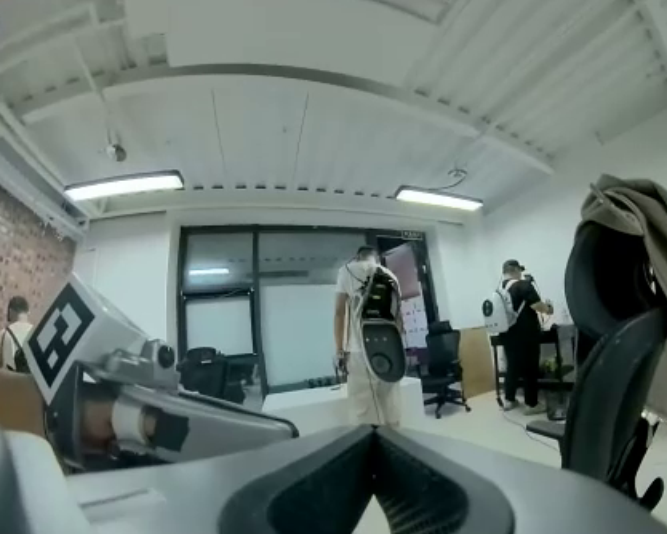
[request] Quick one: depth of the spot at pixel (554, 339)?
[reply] About 174.0 cm
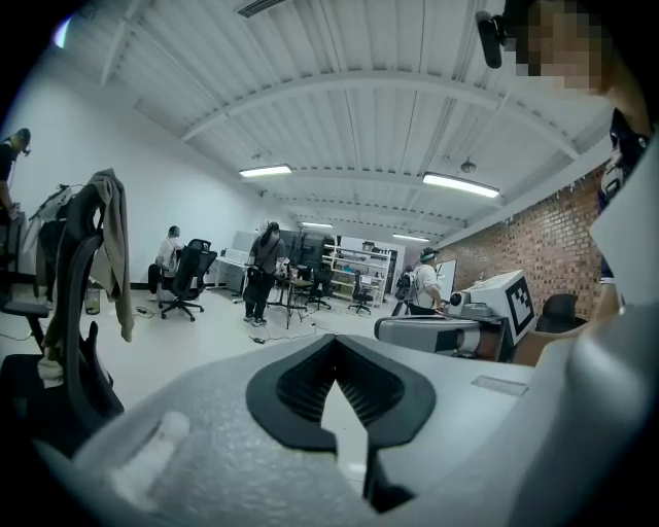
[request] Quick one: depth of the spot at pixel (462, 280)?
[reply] About 298.8 cm
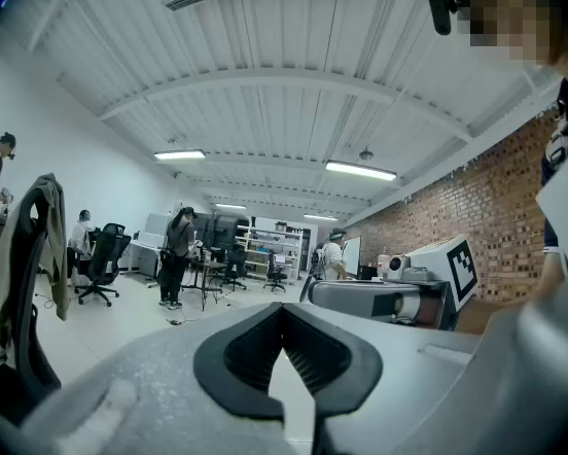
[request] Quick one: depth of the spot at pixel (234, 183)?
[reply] About 427.5 cm
